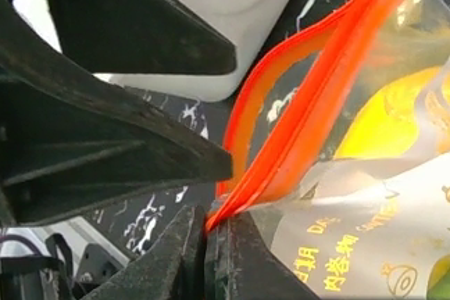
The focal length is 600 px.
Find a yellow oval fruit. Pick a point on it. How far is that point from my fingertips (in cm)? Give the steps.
Where the fingertips would meet: pixel (208, 214), depth ≈ 14.9 cm
Yellow oval fruit: pixel (378, 125), depth ≈ 16.6 cm
Ahead = object depth − fingertip depth = 16.6 − 14.9 = 1.7 cm
Right of the fingertips ≈ 4.6 cm
Down from the fingertips ≈ -2.2 cm
Straight-line distance = √(ahead² + right² + down²) = √(1.7² + 4.6² + (-2.2)²) = 5.4 cm
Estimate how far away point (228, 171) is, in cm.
21.7
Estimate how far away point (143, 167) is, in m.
0.211
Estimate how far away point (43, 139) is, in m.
0.199
